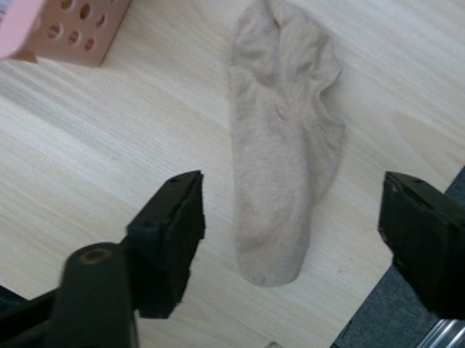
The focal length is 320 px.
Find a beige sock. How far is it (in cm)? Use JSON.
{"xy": [284, 65], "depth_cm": 18.8}
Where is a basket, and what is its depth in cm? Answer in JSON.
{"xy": [61, 31], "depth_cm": 15.3}
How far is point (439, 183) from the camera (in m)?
0.210
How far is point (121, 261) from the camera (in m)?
0.064
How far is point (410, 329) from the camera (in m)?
0.976
